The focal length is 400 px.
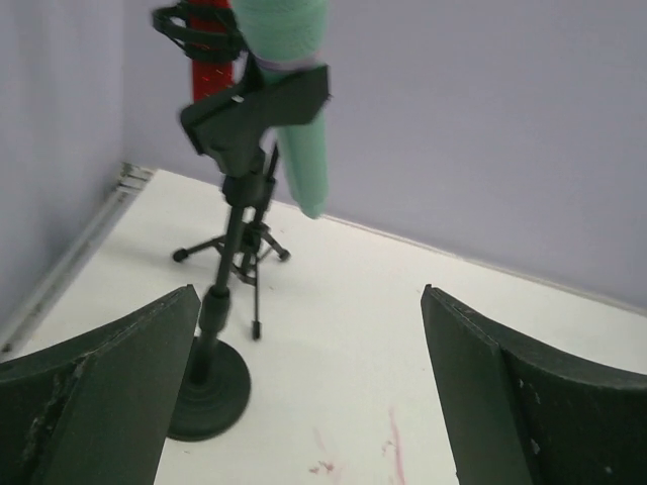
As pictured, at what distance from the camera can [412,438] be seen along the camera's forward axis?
44.1 cm

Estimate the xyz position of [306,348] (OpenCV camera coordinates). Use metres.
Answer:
(-0.024, 0.124, 0.486)

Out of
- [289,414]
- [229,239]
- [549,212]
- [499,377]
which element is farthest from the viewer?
[549,212]

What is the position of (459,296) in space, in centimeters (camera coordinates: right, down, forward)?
(22.6, 8.3, 67.0)

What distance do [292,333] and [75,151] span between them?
0.350 m

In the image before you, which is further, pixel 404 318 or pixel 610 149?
pixel 610 149

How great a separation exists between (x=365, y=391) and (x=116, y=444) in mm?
407

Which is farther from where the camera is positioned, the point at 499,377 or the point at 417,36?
the point at 417,36

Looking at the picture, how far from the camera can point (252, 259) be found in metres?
0.506

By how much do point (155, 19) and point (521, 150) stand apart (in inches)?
21.71

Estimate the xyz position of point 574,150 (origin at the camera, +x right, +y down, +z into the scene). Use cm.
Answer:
(40.0, -15.7, 63.1)

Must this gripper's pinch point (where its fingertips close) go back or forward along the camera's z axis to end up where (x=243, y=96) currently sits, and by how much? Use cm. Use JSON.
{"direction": "forward", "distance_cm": 6.0}

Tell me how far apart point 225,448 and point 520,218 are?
62.0 centimetres

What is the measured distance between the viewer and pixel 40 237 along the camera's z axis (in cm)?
45.1

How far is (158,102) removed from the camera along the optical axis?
59.8 cm

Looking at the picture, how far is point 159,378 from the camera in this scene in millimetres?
115

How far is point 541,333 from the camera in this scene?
0.666 meters

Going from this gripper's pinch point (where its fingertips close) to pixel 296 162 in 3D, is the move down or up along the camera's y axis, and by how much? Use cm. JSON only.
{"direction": "up", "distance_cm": 7.9}

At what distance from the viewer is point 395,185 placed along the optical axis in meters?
0.683

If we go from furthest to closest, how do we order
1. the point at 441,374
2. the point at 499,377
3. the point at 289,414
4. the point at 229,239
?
the point at 289,414 → the point at 229,239 → the point at 441,374 → the point at 499,377

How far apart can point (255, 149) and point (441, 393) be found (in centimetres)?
16.6

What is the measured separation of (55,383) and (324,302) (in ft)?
1.600

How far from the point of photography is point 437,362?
0.130 m

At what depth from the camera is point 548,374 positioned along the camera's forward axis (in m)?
0.068

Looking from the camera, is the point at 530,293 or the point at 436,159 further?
the point at 530,293

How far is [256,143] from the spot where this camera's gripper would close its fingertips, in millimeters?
116

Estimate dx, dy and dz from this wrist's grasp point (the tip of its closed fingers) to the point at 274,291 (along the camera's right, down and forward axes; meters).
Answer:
(-0.064, 0.041, 0.389)
